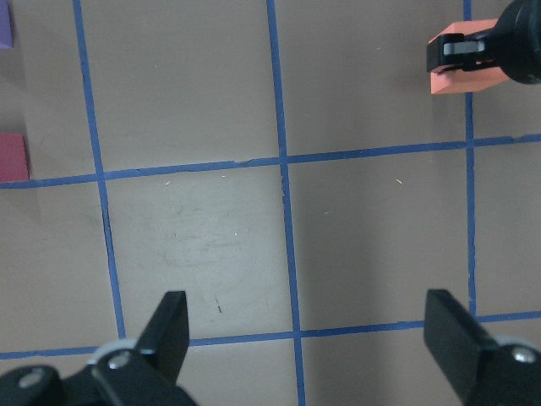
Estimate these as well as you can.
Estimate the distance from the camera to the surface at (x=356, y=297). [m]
About 0.536 m
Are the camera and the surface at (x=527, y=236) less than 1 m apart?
Yes
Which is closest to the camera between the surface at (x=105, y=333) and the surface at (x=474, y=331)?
The surface at (x=474, y=331)
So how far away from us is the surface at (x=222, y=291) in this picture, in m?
About 0.536 m
